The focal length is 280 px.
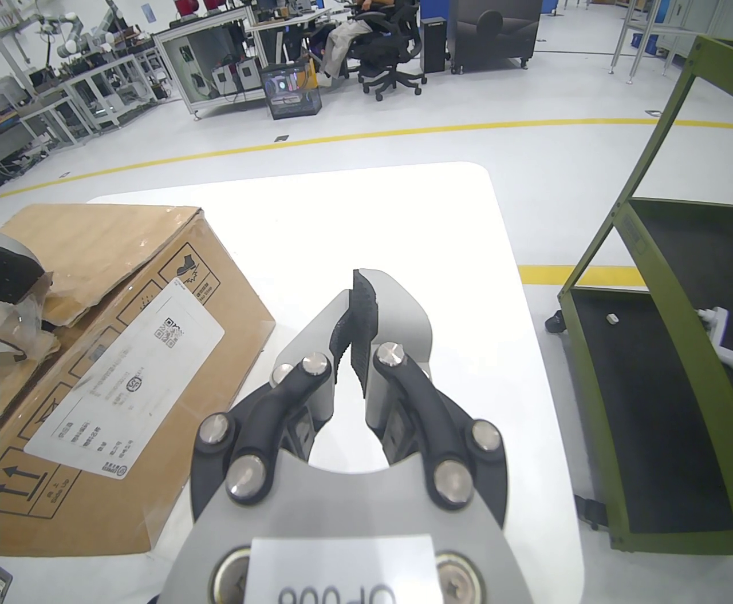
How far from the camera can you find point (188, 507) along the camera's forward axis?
227 millimetres

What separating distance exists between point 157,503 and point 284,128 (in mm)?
2843

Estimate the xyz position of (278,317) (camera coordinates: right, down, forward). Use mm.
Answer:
(-96, 35, 343)

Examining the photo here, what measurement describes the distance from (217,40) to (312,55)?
1.074 metres

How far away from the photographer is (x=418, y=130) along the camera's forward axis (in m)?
2.050

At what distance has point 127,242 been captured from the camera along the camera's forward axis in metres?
0.199

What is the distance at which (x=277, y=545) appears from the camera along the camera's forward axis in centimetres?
4.8

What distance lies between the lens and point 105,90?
3.667 metres

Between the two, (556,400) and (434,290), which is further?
(556,400)

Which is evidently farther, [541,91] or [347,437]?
[541,91]

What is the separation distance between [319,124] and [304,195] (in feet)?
7.596

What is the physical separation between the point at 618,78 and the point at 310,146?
3.005m

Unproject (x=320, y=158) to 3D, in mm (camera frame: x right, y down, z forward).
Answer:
(-254, -949, 1986)

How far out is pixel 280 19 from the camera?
7.740 ft

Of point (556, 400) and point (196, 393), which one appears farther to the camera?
point (556, 400)

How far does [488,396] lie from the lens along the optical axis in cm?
24.3

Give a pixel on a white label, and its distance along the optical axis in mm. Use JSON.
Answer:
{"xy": [123, 389], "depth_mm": 176}

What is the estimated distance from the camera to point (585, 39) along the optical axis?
10.420 feet
